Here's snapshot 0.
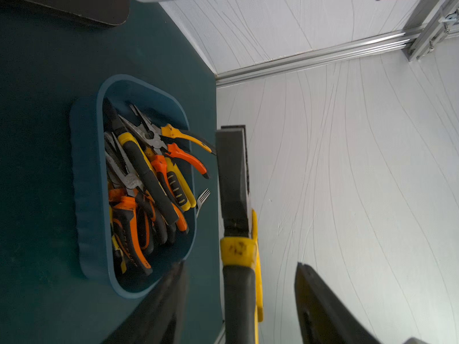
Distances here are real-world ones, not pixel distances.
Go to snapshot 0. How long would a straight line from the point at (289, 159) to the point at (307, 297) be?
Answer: 20.6 inches
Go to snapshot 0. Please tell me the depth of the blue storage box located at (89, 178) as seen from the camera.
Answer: 8.3 inches
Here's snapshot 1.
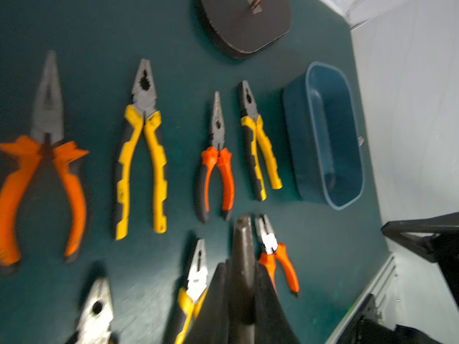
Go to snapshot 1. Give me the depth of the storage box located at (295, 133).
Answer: 13.2 inches
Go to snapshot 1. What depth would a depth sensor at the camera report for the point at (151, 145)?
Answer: 8.4 inches
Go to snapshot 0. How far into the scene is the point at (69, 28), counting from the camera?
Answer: 9.4 inches
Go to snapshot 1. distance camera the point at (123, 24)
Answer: 8.6 inches
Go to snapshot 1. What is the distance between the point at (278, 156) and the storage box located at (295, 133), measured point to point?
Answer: 1.9 inches
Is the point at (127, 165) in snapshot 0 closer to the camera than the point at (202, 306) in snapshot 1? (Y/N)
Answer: N
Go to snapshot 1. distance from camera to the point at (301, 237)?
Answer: 14.2 inches
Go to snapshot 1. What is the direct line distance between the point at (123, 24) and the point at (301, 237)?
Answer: 15.7 inches
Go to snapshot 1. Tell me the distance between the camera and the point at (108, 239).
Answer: 7.8 inches
